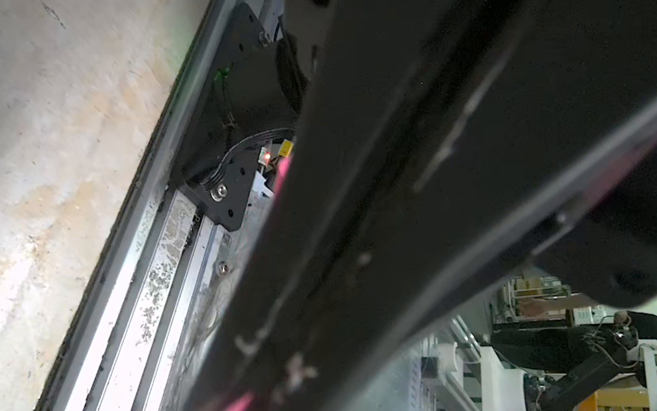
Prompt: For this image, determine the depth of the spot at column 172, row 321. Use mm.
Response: around 275 mm

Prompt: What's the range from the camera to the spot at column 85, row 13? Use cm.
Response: around 27.2 cm

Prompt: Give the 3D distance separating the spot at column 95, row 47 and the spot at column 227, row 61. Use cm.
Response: around 12.2 cm

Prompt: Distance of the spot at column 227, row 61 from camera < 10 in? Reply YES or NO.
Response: NO

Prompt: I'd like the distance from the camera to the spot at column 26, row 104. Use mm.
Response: around 224 mm

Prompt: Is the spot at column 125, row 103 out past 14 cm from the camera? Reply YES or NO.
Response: YES

